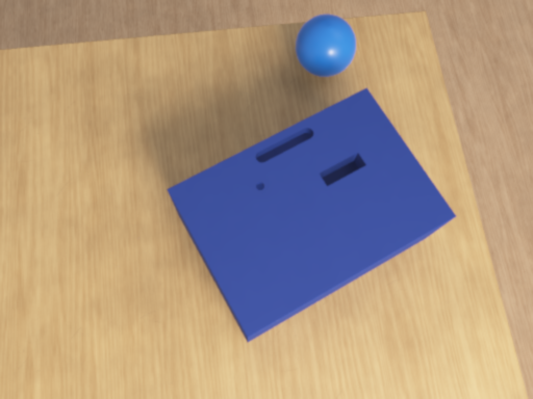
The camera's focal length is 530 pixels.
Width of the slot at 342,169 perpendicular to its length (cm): 1.2 cm
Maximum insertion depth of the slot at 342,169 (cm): 1.8 cm
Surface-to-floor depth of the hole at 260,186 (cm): 0.3 cm
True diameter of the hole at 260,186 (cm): 0.7 cm
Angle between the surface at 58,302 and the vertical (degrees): 90°
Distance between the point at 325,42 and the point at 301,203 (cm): 16.0 cm
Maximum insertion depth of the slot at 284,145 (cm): 1.0 cm
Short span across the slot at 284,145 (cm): 1.0 cm
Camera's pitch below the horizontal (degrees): 72°
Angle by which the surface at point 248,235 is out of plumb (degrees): 90°
